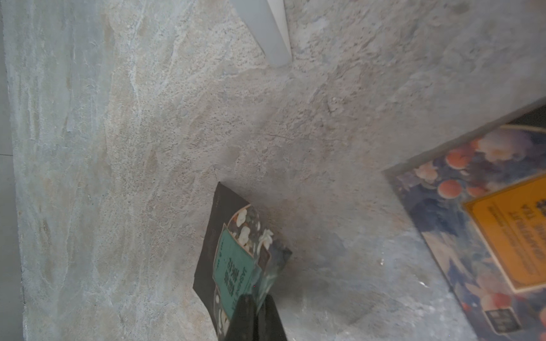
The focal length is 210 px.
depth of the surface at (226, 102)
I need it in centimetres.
14.1 centimetres
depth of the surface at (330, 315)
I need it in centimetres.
11.4 centimetres
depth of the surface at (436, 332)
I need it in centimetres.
9.9 centimetres
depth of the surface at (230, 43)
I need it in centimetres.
14.1 centimetres
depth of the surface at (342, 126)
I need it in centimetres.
11.5 centimetres
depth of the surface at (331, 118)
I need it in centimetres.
11.7 centimetres
